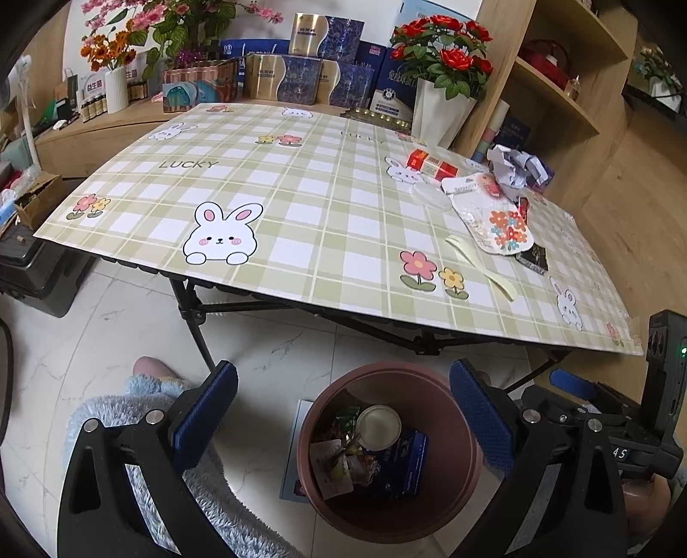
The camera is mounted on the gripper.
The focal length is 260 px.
The real-world distance between the point at (215, 210) and the point at (211, 271) is approximately 9cm.
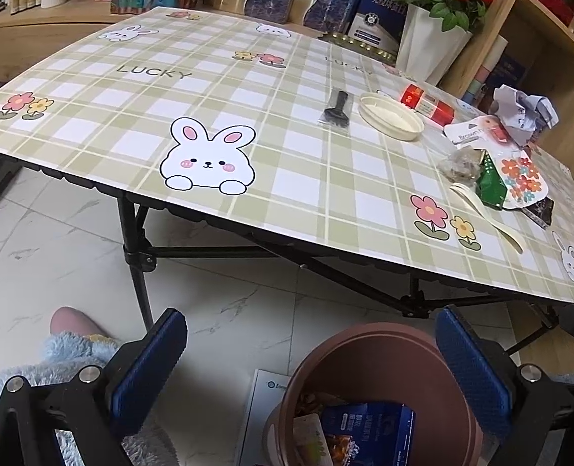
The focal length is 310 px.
The real-world distance between the point at (505, 323) and the point at (547, 298) is approximately 83cm.
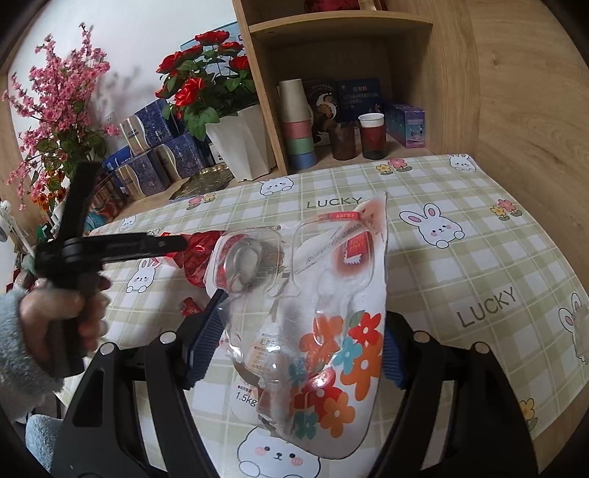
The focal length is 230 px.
The real-world distance between the point at (431, 97) and the point at (323, 261) is approximately 59cm.
